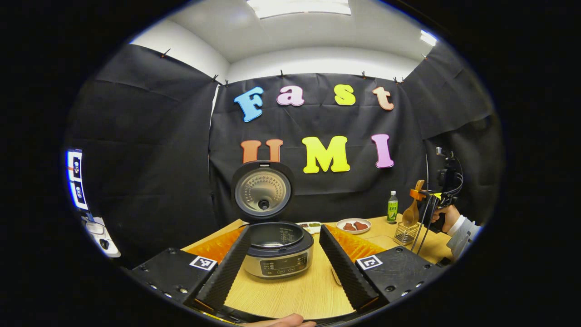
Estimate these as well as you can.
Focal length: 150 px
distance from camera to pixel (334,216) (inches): 35.7
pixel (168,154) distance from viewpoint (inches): 26.7
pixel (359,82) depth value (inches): 38.4
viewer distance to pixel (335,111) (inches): 38.9
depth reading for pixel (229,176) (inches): 38.6
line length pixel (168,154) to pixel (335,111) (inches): 47.9
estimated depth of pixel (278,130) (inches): 40.3
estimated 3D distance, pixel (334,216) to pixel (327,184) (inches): 10.4
